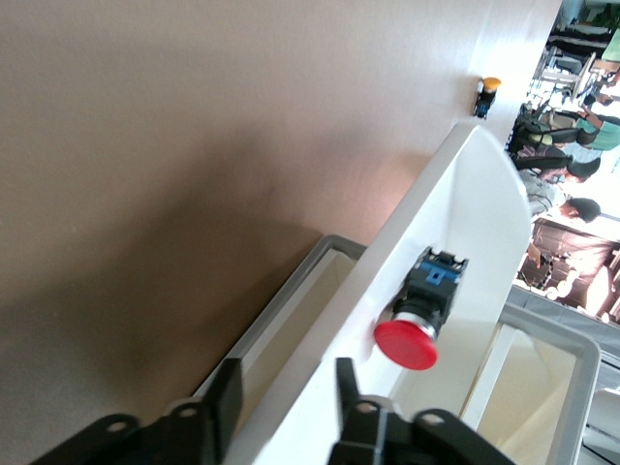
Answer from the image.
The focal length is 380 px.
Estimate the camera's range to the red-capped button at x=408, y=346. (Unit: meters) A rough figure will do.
Estimated at 0.23m.

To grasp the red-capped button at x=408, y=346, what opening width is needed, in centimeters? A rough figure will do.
About 4cm.

